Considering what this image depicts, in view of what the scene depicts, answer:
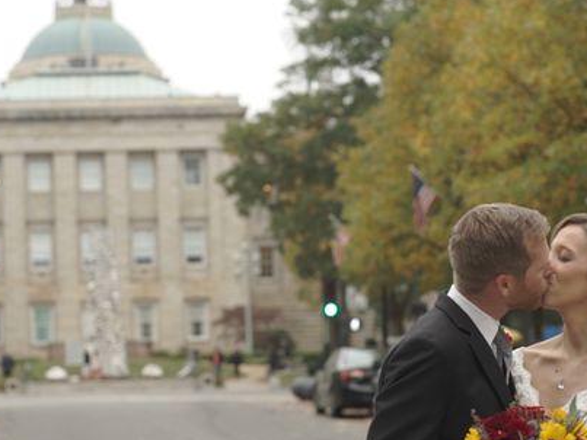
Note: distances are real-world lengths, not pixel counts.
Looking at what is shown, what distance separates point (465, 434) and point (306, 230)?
56.0m

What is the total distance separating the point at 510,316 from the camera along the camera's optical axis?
5574cm

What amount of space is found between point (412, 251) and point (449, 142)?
8001 mm

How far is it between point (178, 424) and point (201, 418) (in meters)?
3.09

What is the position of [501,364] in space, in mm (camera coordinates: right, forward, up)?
(593, 5530, -412)

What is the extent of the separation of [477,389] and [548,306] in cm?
63

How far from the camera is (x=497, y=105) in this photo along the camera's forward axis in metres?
34.6

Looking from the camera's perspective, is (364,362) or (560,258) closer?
(560,258)

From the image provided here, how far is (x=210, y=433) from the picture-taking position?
34.4 meters

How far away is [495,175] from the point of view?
1383 inches

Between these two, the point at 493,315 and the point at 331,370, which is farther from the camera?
the point at 331,370

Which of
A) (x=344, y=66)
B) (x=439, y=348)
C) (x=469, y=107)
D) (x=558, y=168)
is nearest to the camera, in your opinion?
(x=439, y=348)

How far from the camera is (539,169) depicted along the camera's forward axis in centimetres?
3072

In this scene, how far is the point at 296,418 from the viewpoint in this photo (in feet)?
132

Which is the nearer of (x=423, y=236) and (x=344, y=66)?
(x=423, y=236)

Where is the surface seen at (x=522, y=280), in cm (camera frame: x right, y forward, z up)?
(63, 539, -17)

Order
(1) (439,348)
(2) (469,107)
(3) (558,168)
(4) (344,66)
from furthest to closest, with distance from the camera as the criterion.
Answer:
(4) (344,66), (2) (469,107), (3) (558,168), (1) (439,348)

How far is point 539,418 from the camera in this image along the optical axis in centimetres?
522

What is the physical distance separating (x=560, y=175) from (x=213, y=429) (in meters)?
9.26

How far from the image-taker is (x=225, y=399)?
55771 mm

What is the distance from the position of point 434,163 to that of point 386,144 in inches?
247

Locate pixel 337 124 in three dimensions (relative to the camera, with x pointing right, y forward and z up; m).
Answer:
(1.37, 60.78, 2.99)

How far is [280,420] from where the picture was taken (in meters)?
39.7
